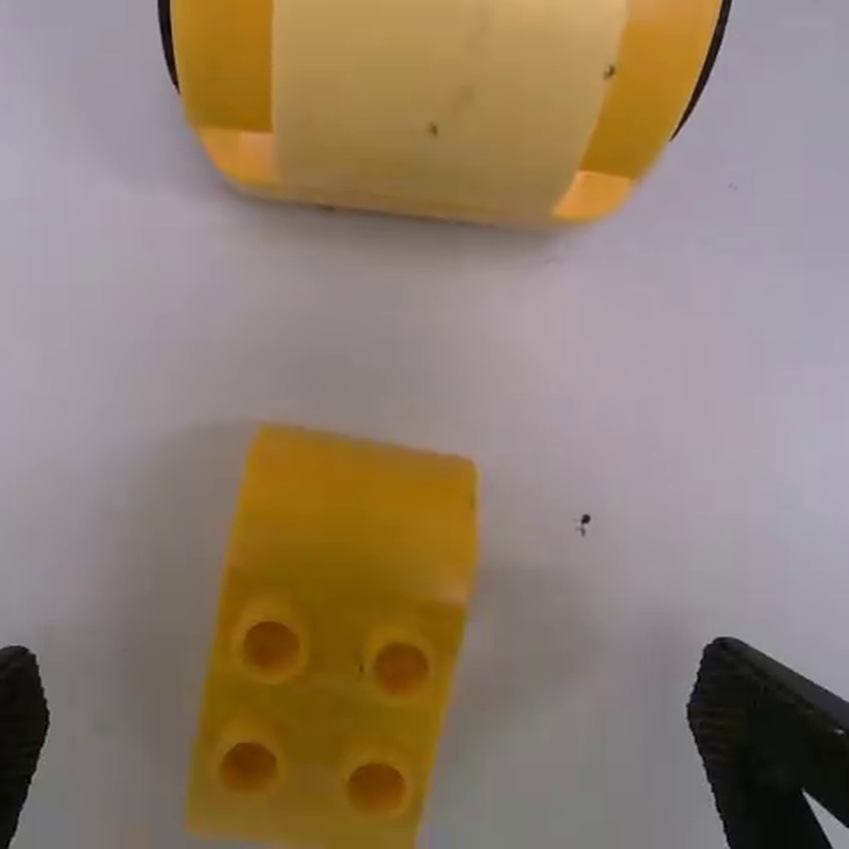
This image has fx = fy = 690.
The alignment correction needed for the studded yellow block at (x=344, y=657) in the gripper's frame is 0.1 in left and 0.4 in up.
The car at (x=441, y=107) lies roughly 2.8 in from the fingertips.
